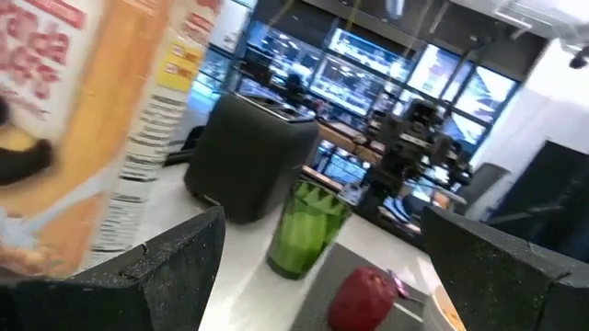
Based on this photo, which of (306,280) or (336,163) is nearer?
(306,280)

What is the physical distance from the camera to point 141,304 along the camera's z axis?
58 millimetres

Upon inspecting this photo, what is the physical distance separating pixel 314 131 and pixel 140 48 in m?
0.386

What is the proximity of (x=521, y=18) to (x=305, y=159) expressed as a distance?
4.021 meters

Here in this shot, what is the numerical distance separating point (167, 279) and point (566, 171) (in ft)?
12.707

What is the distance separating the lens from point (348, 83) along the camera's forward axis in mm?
3936

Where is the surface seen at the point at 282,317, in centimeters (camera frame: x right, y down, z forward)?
(-1.6, 17.1, 33.9)

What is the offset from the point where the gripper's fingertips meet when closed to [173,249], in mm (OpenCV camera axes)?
(-39, 0, -40)

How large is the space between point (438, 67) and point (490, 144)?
45.81 inches

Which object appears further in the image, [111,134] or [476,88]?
[476,88]

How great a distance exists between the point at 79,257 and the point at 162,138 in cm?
10.4

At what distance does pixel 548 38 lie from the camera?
131.33 inches

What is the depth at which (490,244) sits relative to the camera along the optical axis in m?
0.074

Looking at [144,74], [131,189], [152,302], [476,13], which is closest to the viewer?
[152,302]

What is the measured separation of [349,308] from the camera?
0.331 meters

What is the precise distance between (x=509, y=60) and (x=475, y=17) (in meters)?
0.655

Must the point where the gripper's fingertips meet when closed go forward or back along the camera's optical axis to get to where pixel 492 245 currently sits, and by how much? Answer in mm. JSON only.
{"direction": "back", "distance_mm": 37}

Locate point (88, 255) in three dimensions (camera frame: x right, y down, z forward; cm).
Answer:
(-14.7, 6.1, 20.7)

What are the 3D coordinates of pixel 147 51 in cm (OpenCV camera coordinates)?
(-8.6, -6.8, 17.0)

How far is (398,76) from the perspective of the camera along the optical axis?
12.478 feet

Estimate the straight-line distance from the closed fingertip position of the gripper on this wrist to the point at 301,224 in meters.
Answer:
0.274

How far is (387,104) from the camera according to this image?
3.880 metres

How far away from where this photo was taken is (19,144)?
0.635 ft

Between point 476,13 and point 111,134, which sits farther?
point 476,13

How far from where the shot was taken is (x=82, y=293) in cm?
4.4

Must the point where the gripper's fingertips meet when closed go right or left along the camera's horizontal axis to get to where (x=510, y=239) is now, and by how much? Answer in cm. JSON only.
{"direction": "right", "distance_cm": 4.5}

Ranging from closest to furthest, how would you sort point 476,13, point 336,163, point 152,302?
point 152,302 < point 336,163 < point 476,13
